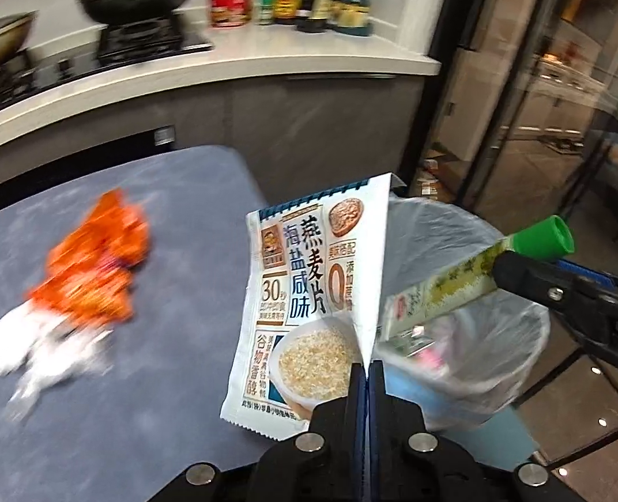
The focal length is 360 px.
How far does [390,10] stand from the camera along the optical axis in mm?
831

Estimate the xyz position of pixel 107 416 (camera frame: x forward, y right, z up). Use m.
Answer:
(0.208, -0.152, -0.113)

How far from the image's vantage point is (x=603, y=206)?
0.593 metres

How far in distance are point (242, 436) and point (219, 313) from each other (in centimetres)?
10.3

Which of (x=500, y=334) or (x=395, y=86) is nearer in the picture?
(x=500, y=334)

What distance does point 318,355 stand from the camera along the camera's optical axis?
140 mm

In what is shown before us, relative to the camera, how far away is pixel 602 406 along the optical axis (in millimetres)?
941

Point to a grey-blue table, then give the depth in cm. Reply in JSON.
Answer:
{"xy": [78, 367], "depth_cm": 23.0}

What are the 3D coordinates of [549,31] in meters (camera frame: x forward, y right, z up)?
(0.531, 0.490, 0.500)

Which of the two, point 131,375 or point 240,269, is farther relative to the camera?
point 240,269

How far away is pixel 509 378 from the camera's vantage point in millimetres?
239

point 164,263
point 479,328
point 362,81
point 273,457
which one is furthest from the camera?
point 362,81

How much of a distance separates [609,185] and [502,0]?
53.6 cm

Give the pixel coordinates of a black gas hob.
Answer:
(78, 65)

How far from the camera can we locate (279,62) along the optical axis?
635 millimetres

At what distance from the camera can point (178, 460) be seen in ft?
0.634

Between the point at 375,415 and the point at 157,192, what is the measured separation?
1.232 feet

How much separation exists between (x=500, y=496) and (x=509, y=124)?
876 millimetres

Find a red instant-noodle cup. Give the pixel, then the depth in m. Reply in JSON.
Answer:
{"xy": [229, 8], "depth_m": 0.812}

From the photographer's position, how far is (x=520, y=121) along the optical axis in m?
0.695
